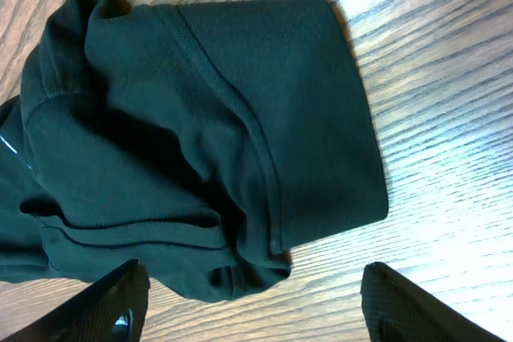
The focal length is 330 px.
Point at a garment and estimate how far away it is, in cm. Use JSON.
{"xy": [177, 154], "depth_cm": 18.0}
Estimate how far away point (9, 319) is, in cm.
49.7
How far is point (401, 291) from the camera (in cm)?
7.2
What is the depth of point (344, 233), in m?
0.199
